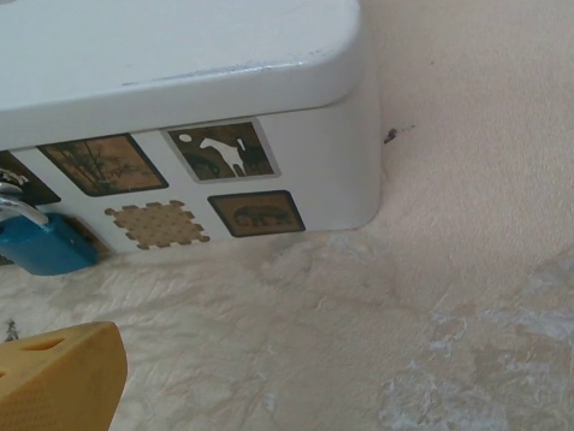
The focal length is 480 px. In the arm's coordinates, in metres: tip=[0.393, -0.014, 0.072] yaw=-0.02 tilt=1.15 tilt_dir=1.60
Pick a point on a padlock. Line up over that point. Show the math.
Padlock: at (35, 238)
Spot straight below the gripper: (382, 415)
Error right in the picture ~ -0.111 m
Error up in the picture ~ 0.048 m
Picture right, in the arm's axes = (cos(yaw), sin(yaw)) = (cos(-0.02), sin(-0.02)) = (1.000, -0.020)
Picture up, in the arm's axes = (-sin(yaw), cos(yaw)) = (0.020, 1.000)
Move = error right * picture right + error up * picture up = -0.111 * (1.000, -0.020) + 0.048 * (0.020, 1.000) = (-0.110, 0.050) m
Goal = tip + move = (0.393, -0.014) + (-0.110, 0.050) = (0.283, 0.036) m
Distance to move = sqrt((-0.110)**2 + 0.050**2) = 0.121 m
Lined up before moving (within 0.02 m)? 0.121 >= 0.02, so no
